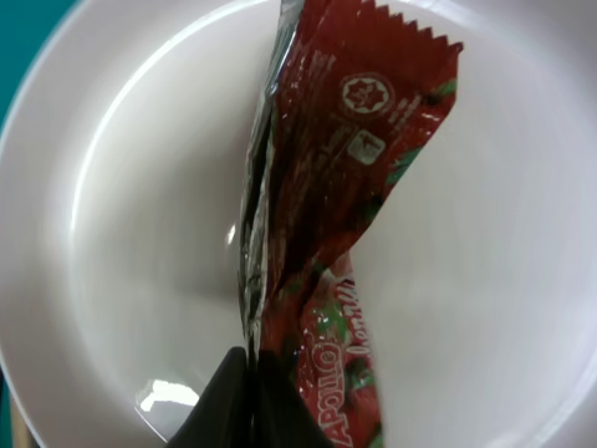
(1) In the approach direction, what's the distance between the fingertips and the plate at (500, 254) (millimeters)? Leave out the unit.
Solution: 25
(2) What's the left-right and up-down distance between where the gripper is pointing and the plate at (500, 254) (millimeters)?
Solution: right 68 and up 18
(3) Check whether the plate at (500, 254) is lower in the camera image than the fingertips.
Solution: no
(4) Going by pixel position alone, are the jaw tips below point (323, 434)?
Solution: no
